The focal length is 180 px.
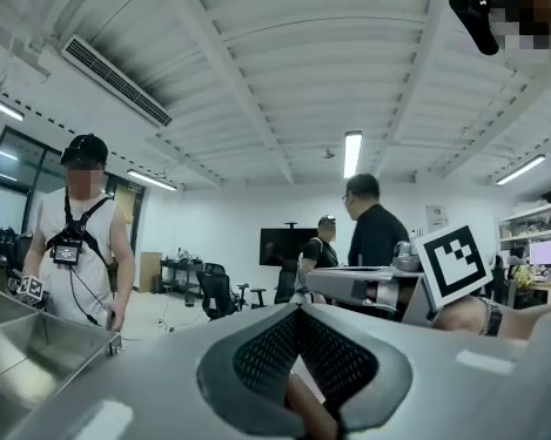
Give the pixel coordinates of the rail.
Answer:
[317,428]

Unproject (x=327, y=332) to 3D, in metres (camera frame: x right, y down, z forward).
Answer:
(0.025, 0.057, 0.078)

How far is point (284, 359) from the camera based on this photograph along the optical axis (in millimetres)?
89

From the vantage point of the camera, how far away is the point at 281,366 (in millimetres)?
86

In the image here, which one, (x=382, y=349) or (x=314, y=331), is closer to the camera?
(x=382, y=349)

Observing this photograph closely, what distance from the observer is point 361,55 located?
130.0 cm

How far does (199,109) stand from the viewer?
2.22m

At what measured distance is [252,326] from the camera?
78 mm

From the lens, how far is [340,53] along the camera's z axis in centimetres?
133.0

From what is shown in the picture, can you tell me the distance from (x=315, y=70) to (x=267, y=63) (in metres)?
0.54

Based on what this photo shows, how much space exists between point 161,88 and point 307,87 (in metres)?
1.87

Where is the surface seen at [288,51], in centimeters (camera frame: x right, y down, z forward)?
(8.3, -173.3, 138.7)

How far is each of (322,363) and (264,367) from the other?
0.104 feet

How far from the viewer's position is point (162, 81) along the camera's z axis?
1.70 m

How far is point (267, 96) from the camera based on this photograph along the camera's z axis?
6.581 feet

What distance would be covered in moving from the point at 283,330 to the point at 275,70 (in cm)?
232.5

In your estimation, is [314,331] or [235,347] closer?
[235,347]
